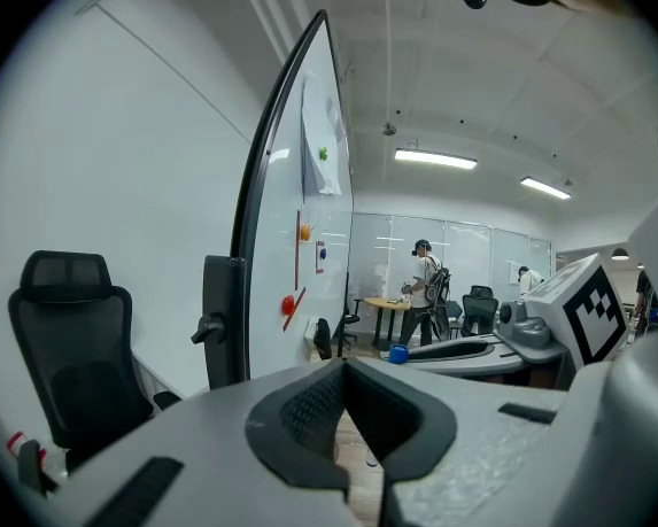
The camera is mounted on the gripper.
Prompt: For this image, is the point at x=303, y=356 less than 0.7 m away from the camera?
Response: Yes.

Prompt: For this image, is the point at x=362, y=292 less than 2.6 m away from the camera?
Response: No.

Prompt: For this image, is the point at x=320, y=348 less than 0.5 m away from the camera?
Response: Yes.

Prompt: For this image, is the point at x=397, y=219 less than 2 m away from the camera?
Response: No.

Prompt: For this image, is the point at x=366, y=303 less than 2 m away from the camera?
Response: No.

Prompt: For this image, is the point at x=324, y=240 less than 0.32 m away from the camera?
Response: No.

